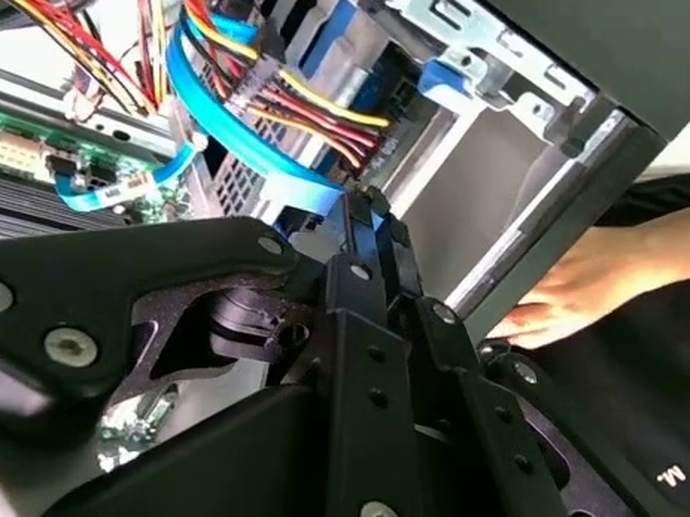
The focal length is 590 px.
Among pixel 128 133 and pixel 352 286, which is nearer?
pixel 352 286

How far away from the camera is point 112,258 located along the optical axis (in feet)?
0.283

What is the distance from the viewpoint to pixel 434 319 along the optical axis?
124 millimetres

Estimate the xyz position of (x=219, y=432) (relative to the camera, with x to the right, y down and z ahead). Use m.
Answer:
(-0.016, 0.022, 0.074)

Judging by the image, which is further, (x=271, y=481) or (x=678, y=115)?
(x=678, y=115)

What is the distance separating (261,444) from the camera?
0.247 feet

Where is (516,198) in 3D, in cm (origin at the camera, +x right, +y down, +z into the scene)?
(6.6, -2.3, 23.0)

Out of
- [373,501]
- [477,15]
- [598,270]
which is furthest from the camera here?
[598,270]

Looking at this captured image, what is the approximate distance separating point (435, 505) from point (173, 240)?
0.058m

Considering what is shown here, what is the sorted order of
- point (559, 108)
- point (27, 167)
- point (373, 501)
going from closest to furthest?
point (373, 501), point (559, 108), point (27, 167)

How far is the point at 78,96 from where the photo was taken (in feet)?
0.918

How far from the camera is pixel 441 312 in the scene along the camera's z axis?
12.9 cm

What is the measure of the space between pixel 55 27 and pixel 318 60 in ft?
0.309

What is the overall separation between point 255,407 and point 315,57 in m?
0.154

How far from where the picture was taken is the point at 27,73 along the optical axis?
0.276 meters

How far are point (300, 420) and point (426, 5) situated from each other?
111mm

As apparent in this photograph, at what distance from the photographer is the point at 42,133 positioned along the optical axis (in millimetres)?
288

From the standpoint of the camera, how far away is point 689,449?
638 millimetres

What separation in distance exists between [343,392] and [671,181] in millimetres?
876

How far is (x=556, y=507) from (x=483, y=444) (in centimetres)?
1.2

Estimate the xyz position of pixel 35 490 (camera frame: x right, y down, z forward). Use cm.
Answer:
(-3.5, 2.6, 6.4)

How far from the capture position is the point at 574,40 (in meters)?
0.166
